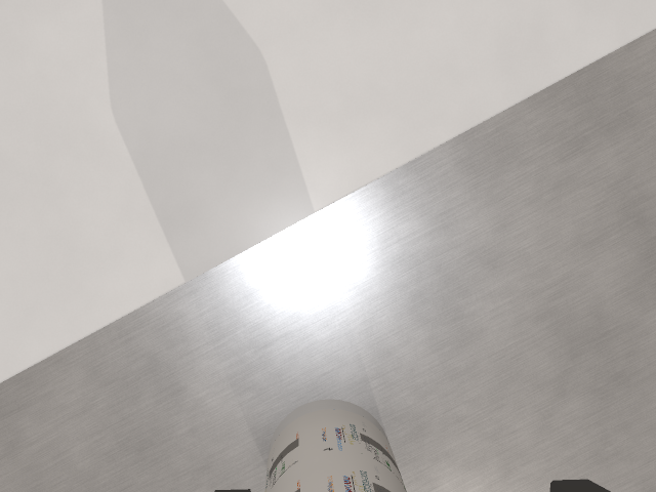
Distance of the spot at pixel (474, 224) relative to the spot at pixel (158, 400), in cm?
Approx. 18.6cm
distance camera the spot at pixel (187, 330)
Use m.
Approx. 0.356m
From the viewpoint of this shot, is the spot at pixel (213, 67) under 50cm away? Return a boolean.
True
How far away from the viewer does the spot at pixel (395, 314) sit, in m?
Approx. 0.361m
